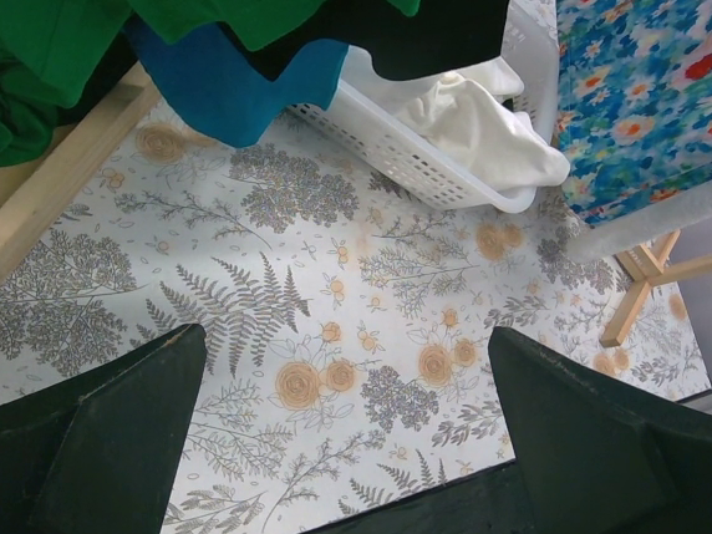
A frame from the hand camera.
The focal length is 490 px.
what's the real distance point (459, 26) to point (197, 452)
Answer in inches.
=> roughly 13.0 inches
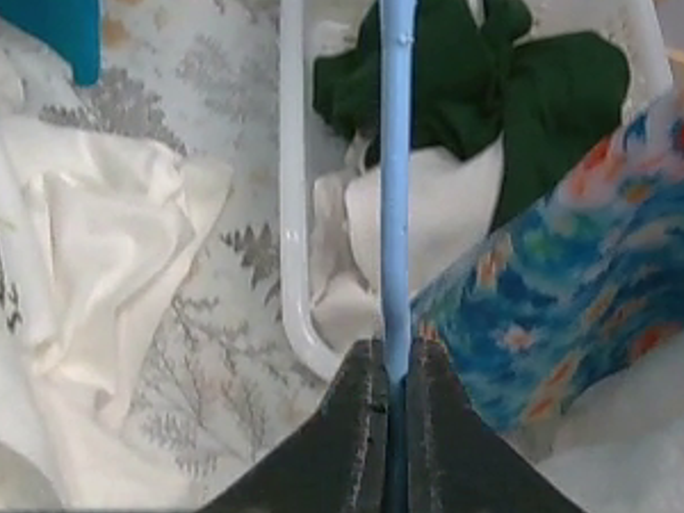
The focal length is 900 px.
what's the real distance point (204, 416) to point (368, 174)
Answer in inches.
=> roughly 6.6 inches
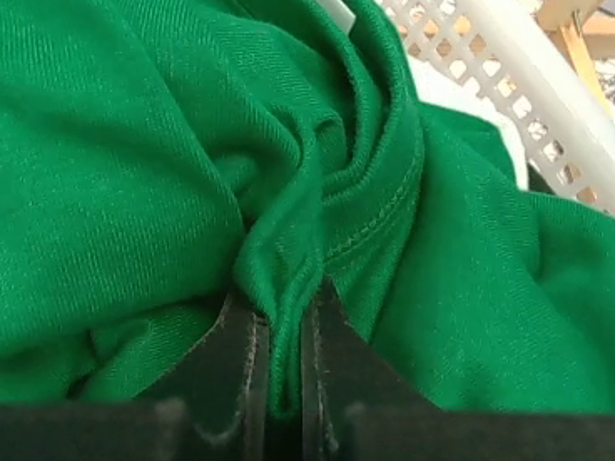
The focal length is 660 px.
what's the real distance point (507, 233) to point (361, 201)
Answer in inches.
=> roughly 1.8 inches
